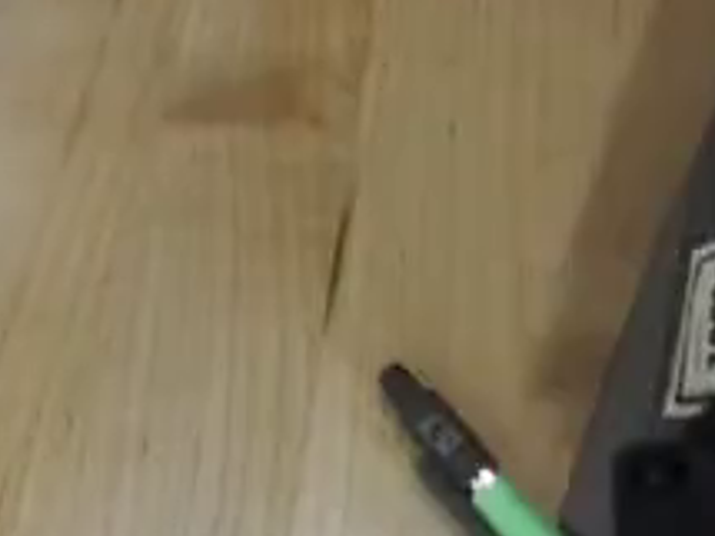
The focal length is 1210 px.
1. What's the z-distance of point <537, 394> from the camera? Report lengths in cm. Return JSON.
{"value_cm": 26.6}
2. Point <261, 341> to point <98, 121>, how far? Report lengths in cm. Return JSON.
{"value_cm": 7.0}
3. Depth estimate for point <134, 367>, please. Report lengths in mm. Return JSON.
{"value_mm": 278}
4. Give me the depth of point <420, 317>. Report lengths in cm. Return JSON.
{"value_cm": 27.7}
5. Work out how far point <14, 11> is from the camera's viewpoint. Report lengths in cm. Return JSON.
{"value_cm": 32.3}
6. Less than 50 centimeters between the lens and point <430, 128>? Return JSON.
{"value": true}
